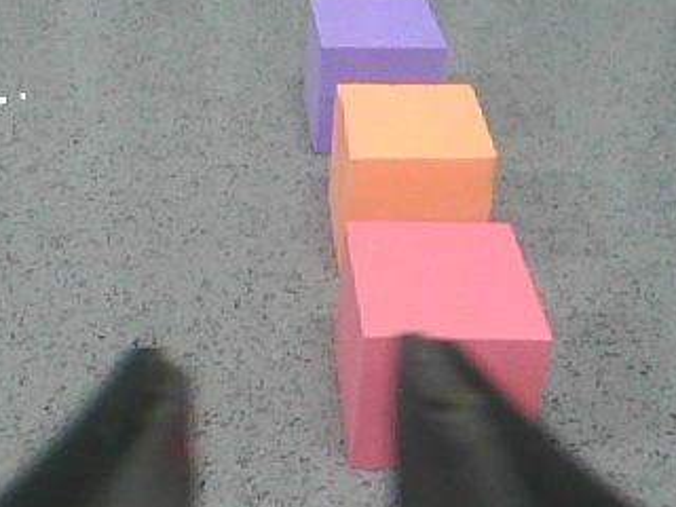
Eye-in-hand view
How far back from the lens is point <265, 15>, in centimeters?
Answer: About 63.2 centimeters
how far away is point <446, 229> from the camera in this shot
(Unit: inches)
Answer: About 14.5 inches
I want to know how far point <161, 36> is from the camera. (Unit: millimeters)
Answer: About 601 millimeters
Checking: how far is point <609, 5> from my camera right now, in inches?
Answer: About 26.5 inches
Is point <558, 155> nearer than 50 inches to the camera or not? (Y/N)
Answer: Y
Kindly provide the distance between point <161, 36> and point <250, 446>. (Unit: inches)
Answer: About 12.5 inches
